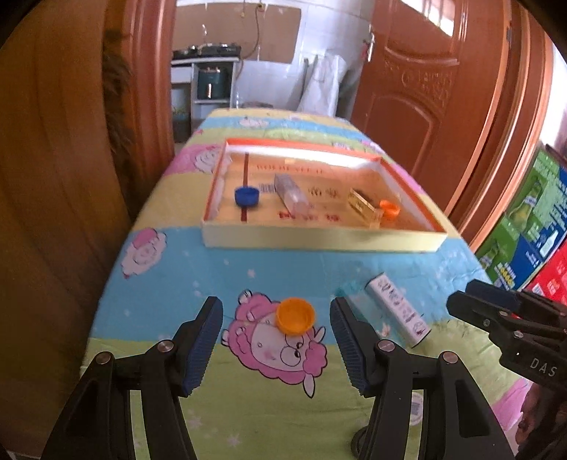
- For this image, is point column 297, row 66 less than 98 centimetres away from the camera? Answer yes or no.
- no
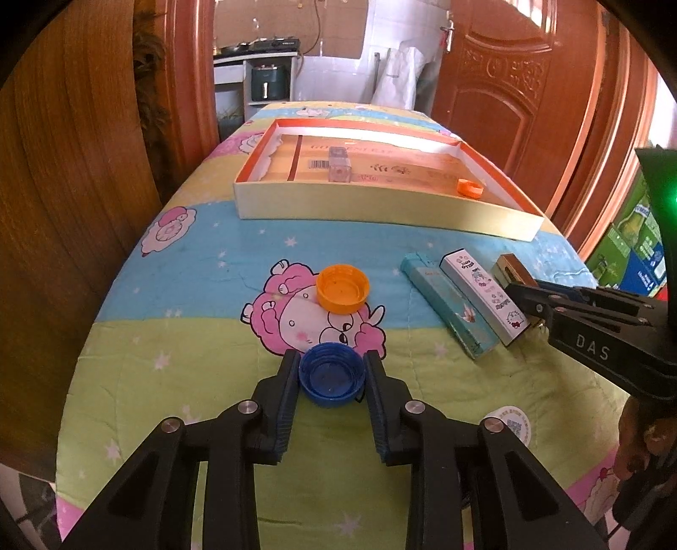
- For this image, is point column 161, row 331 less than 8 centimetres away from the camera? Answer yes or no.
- no
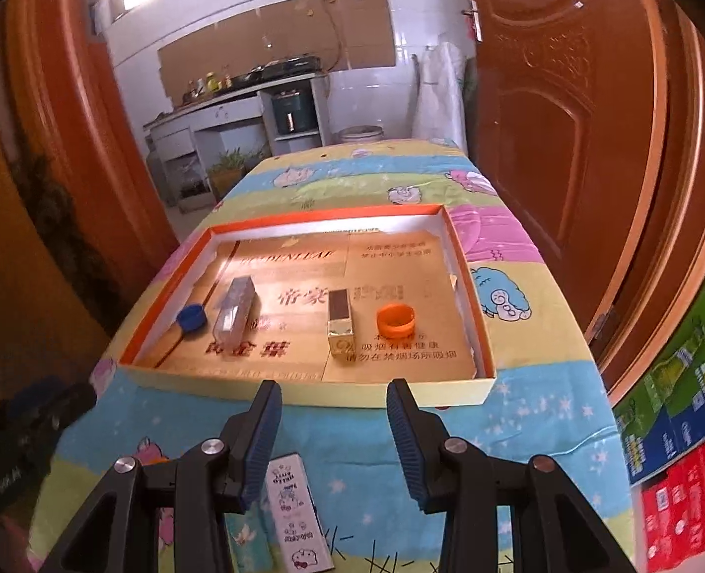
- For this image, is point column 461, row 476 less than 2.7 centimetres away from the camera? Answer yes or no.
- no
